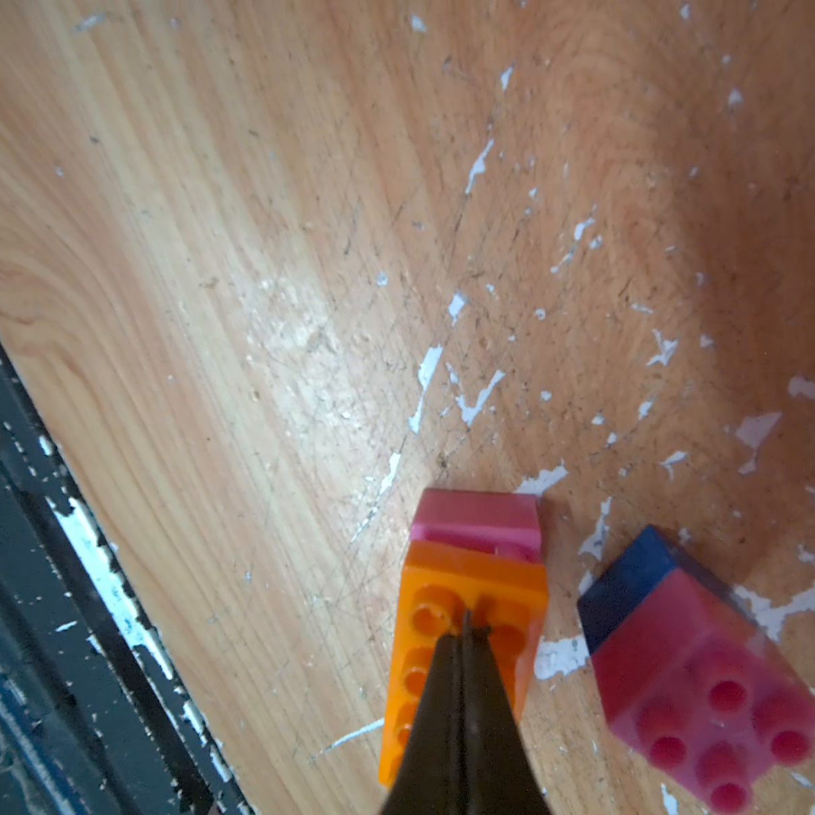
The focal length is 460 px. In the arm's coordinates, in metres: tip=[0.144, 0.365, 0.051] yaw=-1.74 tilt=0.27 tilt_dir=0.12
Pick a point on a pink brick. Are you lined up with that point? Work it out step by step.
Pink brick: at (483, 521)
Going straight down, the gripper lands at: (476, 559)
Error right in the image ≈ 0.002 m
Error up in the image ≈ 0.019 m
Image right, in the arm's axes = (cos(yaw), sin(yaw)) = (cos(-1.74), sin(-1.74)) = (-0.168, -0.986)
Image up, in the arm's axes = (-sin(yaw), cos(yaw)) = (0.986, -0.168)
Move = error right × image right + error up × image up = 0.002 × (-0.168, -0.986) + 0.019 × (0.986, -0.168) = (0.018, -0.005) m
Goal = tip + move = (0.144, 0.365) + (0.018, -0.005) = (0.162, 0.360) m
Length of the move = √(0.018² + (-0.005)²) = 0.019 m
Lined up (within 0.02 m)? 0.019 < 0.02, so yes
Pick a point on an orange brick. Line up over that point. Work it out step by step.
Orange brick: at (456, 581)
Going straight down, the gripper lands at: (476, 559)
Error right in the image ≈ -0.003 m
Error up in the image ≈ 0.016 m (as if seen from straight overhead; perspective puts the point's pixel below the landing spot)
Image right, in the arm's axes = (cos(yaw), sin(yaw)) = (cos(-1.74), sin(-1.74)) = (-0.168, -0.986)
Image up, in the arm's axes = (-sin(yaw), cos(yaw)) = (0.986, -0.168)
Move = error right × image right + error up × image up = -0.003 × (-0.168, -0.986) + 0.016 × (0.986, -0.168) = (0.016, 0.000) m
Goal = tip + move = (0.144, 0.365) + (0.016, 0.000) = (0.160, 0.365) m
Length of the move = √(0.016² + 0.000²) = 0.016 m
Lined up already (within 0.02 m)? 0.016 < 0.02, so yes
